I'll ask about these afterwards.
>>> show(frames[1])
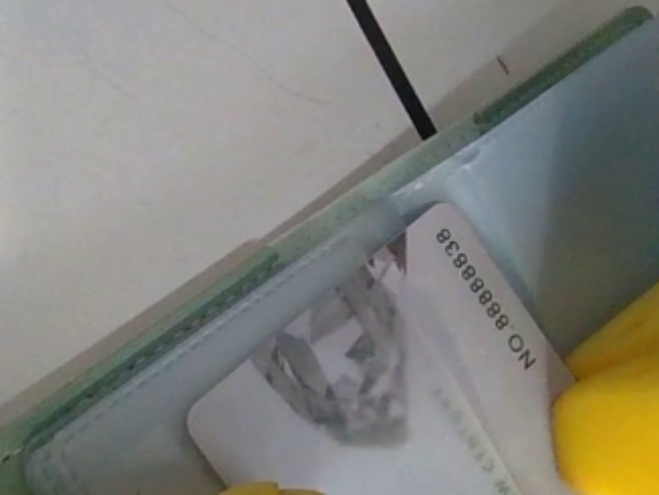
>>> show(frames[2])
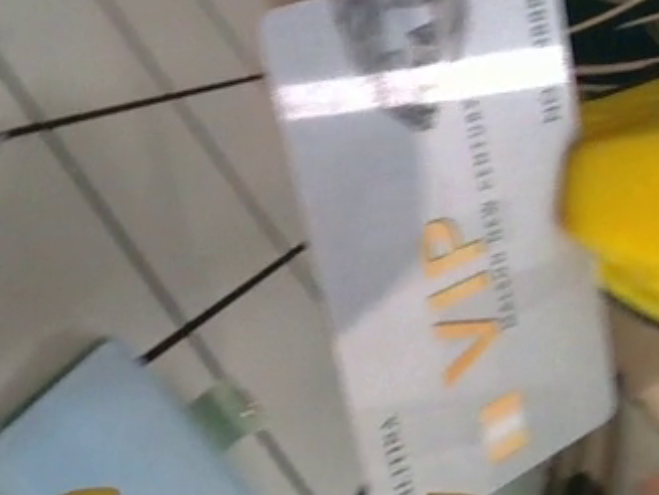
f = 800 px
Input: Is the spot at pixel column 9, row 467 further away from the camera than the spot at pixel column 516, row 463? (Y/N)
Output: Y
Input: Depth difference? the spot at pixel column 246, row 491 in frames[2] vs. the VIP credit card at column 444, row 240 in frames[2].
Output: around 16.2 centimetres
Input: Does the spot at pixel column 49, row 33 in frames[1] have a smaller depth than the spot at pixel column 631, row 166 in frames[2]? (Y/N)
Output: Y
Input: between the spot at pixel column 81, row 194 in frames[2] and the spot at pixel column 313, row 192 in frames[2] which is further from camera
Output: the spot at pixel column 81, row 194 in frames[2]
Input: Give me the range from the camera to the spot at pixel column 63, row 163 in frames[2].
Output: around 30.7 centimetres
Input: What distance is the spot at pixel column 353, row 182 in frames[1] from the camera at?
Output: around 12.5 centimetres
